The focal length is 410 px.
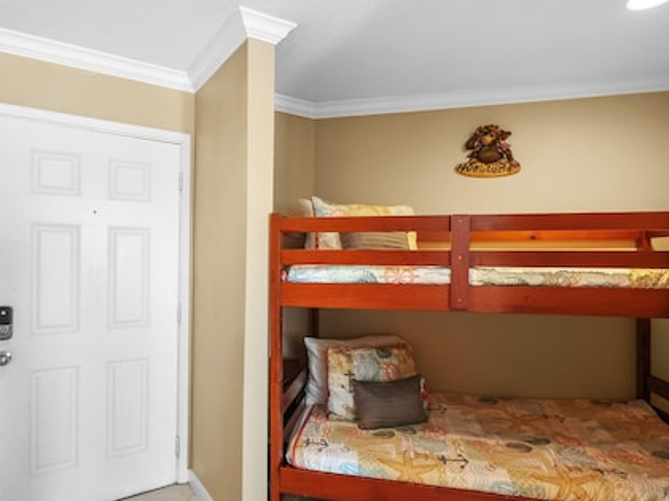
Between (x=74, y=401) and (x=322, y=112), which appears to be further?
(x=322, y=112)

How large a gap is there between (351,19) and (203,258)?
1423 millimetres

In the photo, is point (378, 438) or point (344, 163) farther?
point (344, 163)

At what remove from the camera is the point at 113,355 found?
2.13m

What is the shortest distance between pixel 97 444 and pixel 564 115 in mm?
3454

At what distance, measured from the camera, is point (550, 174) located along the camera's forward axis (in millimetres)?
2870

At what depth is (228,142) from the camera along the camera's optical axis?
6.57 ft

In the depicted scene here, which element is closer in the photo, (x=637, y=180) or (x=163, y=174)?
(x=163, y=174)

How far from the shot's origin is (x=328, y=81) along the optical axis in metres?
2.62

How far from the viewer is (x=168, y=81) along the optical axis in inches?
90.1

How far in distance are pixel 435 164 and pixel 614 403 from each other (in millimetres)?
1844

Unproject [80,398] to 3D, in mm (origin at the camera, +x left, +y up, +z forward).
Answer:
(1345, -781, 2026)

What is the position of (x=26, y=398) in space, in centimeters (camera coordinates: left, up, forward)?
(153, -73, 188)

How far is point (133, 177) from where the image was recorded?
2182 millimetres

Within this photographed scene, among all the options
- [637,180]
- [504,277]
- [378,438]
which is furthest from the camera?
[637,180]

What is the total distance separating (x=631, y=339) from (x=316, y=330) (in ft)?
6.49

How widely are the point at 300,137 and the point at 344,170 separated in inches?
15.9

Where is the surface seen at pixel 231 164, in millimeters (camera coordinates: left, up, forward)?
(511, 419, 1964)

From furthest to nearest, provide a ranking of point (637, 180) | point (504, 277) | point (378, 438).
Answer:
point (637, 180) > point (378, 438) > point (504, 277)

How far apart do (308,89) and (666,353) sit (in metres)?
2.77

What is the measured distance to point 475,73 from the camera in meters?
2.59

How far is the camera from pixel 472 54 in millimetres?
2361

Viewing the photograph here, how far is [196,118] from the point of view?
7.80ft
